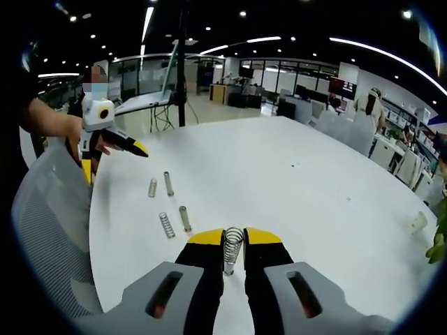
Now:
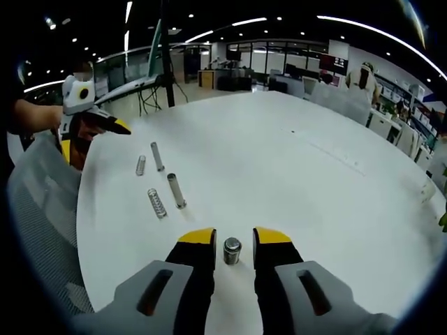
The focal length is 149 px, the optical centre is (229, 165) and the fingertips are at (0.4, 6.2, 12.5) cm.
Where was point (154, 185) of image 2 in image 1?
[164, 209]
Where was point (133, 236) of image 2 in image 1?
[144, 250]
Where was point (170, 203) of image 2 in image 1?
[178, 226]
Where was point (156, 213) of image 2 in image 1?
[166, 233]
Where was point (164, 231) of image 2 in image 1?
[171, 249]
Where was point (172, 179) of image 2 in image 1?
[183, 211]
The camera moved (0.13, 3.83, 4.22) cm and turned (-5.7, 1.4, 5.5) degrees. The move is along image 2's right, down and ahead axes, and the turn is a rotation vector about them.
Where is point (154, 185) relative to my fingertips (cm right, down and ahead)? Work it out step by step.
Match in image 1: (164, 209)
Lens distortion: too large to triangulate
Depth ≈ 23.6 cm
Right of the camera ≈ -13.2 cm
Down from the camera ≈ 3.7 cm
Offset = (right, down, depth) - fingertips = (-13.2, 3.7, 23.6) - (0.4, 6.2, 12.5) = (-13.6, -2.5, 11.1) cm
Between the fingers? no
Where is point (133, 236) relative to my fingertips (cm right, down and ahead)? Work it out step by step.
Match in image 1: (144, 250)
Lens distortion: too large to triangulate
Depth ≈ 15.6 cm
Right of the camera ≈ -13.3 cm
Down from the camera ≈ 9.9 cm
Offset = (right, down, depth) - fingertips = (-13.3, 9.9, 15.6) - (0.4, 6.2, 12.5) = (-13.7, 3.7, 3.1) cm
Between the fingers? no
